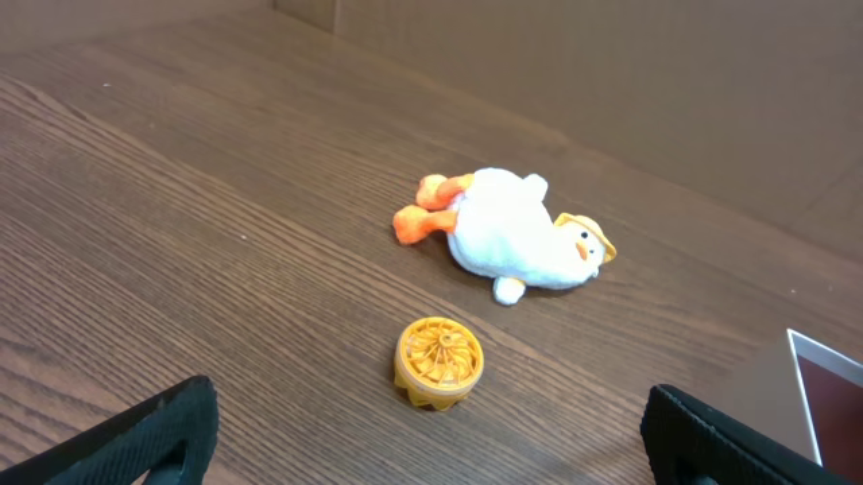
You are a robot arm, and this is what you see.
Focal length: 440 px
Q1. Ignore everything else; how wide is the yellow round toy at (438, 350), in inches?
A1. About 2.0 inches.

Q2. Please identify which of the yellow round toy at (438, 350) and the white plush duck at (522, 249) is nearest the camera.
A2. The yellow round toy.

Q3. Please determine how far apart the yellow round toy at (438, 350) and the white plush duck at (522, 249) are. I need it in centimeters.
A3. About 10.2 centimeters.

